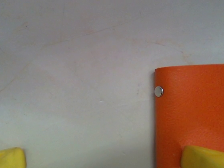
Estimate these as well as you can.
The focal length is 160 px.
Q1. I need the distance between the fingertips and the small round metal stud @ (158,91).
A1. 5.0 cm

